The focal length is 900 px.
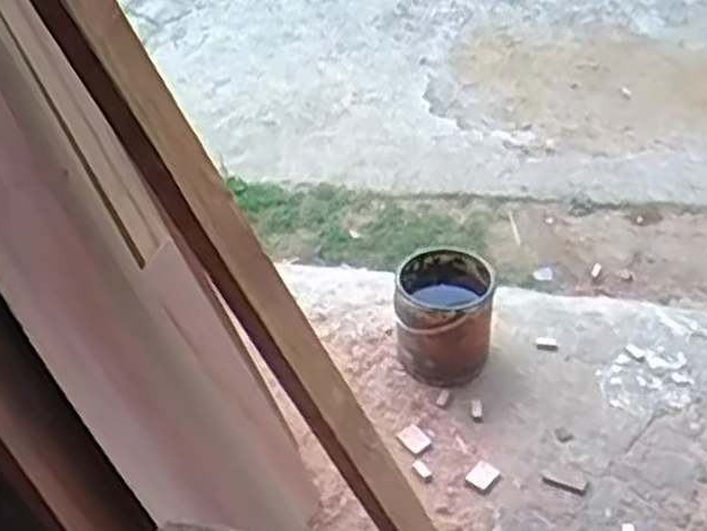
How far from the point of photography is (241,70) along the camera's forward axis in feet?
9.512

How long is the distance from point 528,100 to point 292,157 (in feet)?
2.602

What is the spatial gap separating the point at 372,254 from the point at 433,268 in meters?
0.472

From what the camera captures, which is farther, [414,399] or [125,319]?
[414,399]

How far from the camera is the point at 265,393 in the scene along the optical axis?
1347 mm

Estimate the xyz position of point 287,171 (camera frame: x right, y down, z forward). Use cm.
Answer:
(-17.3, -24.4, 235.4)

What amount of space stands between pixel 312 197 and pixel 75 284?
4.579ft

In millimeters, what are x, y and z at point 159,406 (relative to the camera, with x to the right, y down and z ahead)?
(-221, 161, 1028)

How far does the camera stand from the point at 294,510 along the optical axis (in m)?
1.345

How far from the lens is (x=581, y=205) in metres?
2.204

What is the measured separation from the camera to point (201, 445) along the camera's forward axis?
1102 mm

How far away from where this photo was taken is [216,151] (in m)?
2.426

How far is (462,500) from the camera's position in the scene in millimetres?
1453

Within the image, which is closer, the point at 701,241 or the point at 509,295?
the point at 509,295

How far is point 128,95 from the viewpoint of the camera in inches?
34.77

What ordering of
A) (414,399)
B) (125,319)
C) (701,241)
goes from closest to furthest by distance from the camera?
(125,319) → (414,399) → (701,241)

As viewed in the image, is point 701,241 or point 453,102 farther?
point 453,102

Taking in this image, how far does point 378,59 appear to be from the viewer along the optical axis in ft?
9.406

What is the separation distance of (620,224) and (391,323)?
707 mm

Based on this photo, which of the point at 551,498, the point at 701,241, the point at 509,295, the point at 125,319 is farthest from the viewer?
the point at 701,241

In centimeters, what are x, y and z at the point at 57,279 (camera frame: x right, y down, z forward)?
(-28.9, 1.4, 88.2)

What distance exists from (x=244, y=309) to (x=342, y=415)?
0.230 metres

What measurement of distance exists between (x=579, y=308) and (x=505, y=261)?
31.2cm
